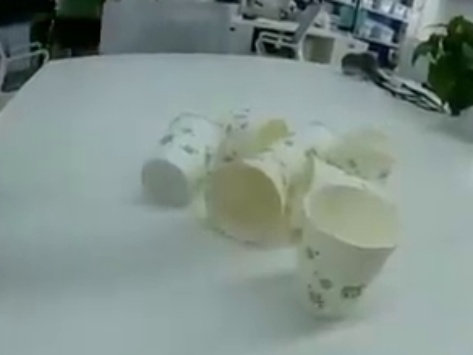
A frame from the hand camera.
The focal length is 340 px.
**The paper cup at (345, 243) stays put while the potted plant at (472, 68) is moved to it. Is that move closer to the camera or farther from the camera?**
Closer.

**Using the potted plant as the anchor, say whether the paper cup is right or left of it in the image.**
Left.

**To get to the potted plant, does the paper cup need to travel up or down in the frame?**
Up.

